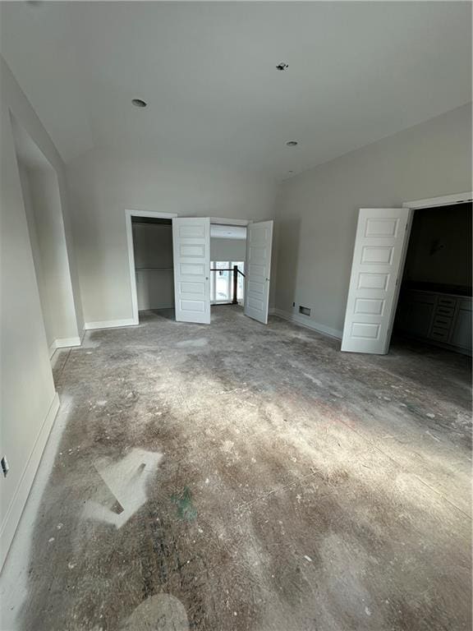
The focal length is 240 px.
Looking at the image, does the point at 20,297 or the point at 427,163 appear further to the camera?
the point at 427,163

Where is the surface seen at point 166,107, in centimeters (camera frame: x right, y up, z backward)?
(-82, 243, -279)

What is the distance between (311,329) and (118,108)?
14.5 feet

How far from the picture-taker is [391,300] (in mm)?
3309

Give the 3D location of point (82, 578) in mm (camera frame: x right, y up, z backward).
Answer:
(-675, -1153, -1045)

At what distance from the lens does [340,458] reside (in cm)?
170

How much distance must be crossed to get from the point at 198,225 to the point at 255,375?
3.04 meters

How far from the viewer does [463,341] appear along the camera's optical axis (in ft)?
11.8

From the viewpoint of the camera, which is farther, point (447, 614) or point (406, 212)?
point (406, 212)

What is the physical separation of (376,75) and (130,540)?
396 cm

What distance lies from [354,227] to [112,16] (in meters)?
3.61

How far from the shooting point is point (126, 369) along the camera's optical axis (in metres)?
2.90

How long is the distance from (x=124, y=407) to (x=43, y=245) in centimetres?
261

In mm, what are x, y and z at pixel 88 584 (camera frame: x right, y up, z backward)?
(-639, -1159, -1027)

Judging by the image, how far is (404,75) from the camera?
222cm

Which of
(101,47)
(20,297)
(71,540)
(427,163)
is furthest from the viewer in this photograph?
(427,163)

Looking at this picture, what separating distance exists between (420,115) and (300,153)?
162 cm

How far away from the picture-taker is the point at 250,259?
5219mm

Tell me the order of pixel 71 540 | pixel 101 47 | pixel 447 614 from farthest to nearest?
pixel 101 47 > pixel 71 540 > pixel 447 614

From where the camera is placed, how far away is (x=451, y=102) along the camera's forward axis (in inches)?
99.3

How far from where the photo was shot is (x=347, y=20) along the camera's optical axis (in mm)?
1713

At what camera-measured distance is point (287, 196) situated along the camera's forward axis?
5133 mm
